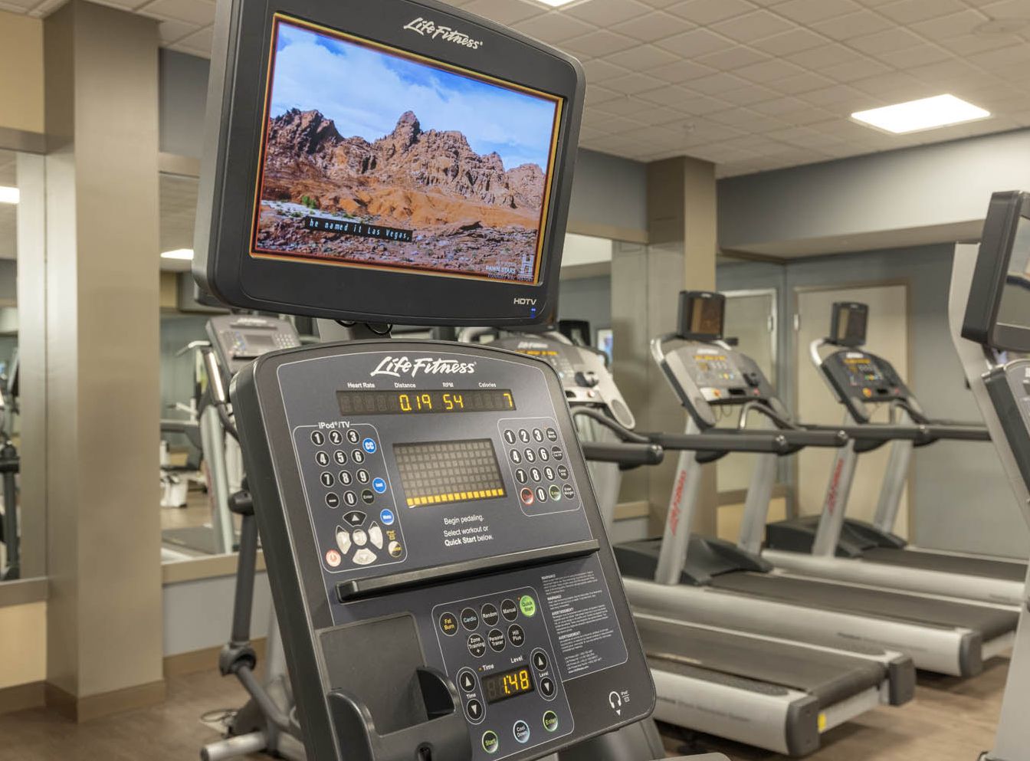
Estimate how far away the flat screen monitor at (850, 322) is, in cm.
607.0
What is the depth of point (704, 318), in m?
5.102
